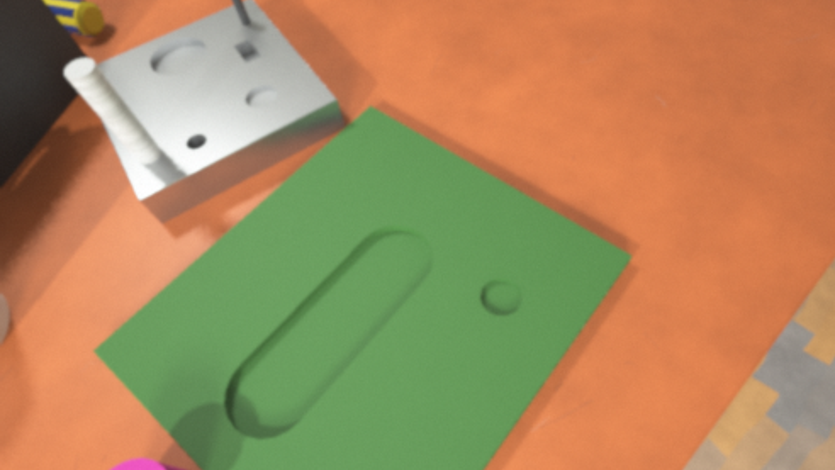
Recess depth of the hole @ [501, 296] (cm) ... 0.3
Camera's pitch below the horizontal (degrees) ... 58
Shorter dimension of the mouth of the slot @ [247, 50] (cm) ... 1.1
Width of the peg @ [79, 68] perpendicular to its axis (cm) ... 1.5
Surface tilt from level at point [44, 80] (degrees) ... 90
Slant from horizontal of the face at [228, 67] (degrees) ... 0
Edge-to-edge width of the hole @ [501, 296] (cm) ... 2.2
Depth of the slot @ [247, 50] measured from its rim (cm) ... 0.9
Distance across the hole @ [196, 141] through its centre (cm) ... 1.3
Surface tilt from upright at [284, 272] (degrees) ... 90
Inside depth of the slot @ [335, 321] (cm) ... 0.5
